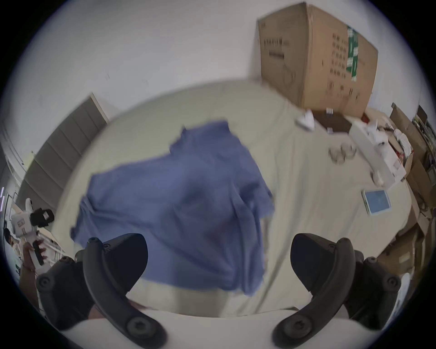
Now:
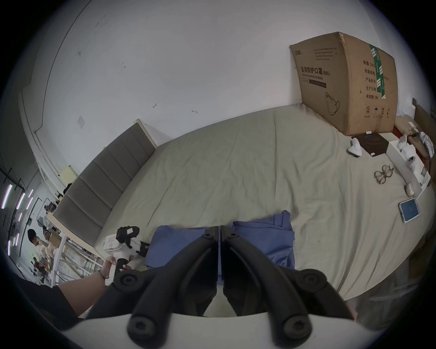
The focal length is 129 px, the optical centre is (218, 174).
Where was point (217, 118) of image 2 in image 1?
[167, 88]
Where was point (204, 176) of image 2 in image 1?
[133, 146]
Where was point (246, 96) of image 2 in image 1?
[200, 66]
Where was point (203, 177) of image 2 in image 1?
[132, 146]
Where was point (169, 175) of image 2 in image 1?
[108, 147]
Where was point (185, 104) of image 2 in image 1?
[136, 74]
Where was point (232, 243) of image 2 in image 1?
on the gripper
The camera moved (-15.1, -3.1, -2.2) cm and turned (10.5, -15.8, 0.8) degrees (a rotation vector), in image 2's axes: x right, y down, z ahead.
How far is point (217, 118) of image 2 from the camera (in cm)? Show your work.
Match in image 1: (167, 88)
Lens distortion: too large to triangulate
Depth ≈ 106.5 cm
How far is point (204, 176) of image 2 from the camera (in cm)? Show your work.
Match in image 1: (133, 146)
Lens distortion: too large to triangulate
Depth ≈ 56.4 cm
